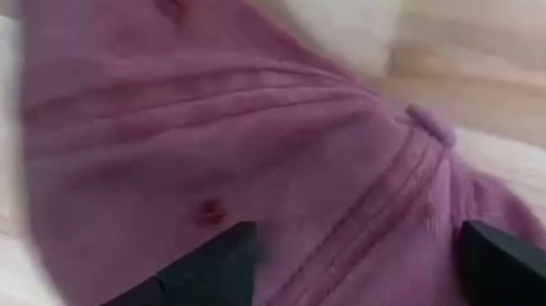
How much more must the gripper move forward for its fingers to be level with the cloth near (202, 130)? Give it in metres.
About 0.034 metres along the axis.
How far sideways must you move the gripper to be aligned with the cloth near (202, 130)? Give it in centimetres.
5.0 centimetres left, roughly.
